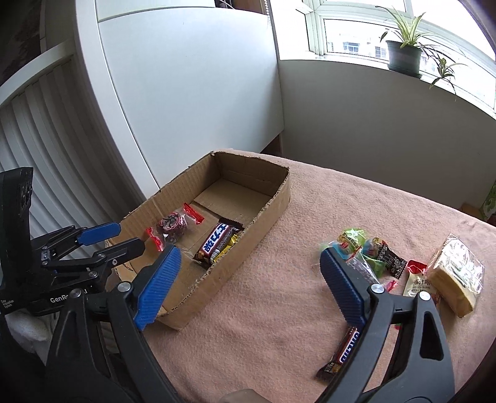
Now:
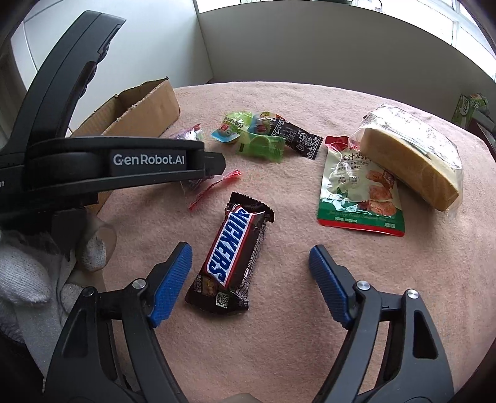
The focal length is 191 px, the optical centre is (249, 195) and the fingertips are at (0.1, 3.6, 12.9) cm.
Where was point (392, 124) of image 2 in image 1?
[451, 260]
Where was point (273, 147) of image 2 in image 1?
[377, 269]
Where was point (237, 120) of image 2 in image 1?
[353, 239]
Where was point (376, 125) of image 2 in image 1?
[443, 265]
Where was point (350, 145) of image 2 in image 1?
[423, 272]
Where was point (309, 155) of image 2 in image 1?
[396, 276]
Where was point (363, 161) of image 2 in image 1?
[427, 286]
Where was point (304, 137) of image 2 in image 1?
[396, 262]
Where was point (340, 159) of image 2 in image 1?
[414, 281]
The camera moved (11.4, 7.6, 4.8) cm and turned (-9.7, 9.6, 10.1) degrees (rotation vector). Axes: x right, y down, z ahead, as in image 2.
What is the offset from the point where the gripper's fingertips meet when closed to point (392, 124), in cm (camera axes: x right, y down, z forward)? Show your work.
In image 1: (451, 260)
Lens distortion: too large to triangulate
Depth ~ 12.4 cm
Right of the camera ~ 12.6 cm
Down from the camera ~ -6.3 cm
Offset = (right, down, depth) - fingertips = (12.6, -6.3, 12.4) - (0.1, 3.6, 12.9) = (12.5, -9.9, -0.5) cm
Between the fingers? no
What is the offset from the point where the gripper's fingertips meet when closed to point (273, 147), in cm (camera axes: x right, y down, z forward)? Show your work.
In image 1: (377, 269)
Lens distortion: too large to triangulate
Depth ~ 17.2 cm
Right of the camera ~ 2.3 cm
Down from the camera ~ -4.5 cm
Offset = (right, down, depth) - fingertips = (2.3, -4.5, 17.2) - (0.1, 3.6, 12.9) = (2.2, -8.1, 4.3) cm
Between the fingers? no
